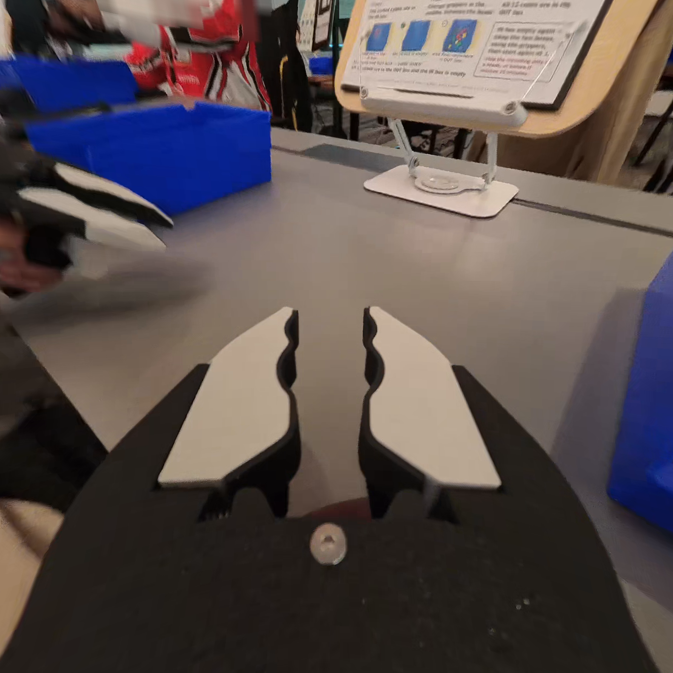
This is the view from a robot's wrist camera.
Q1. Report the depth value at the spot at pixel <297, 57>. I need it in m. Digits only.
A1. 1.37

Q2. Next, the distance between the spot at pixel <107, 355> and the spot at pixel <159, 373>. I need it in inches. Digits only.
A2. 2

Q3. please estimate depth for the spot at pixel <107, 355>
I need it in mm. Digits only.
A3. 247

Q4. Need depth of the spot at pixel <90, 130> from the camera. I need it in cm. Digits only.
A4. 47

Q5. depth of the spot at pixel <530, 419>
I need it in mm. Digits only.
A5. 209

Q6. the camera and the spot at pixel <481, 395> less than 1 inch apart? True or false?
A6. False.

